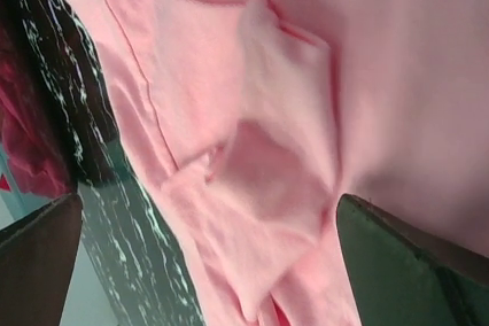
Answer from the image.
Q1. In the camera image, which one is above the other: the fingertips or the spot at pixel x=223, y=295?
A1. the fingertips

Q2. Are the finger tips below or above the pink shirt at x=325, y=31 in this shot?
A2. below

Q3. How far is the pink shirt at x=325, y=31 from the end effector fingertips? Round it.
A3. 7 cm

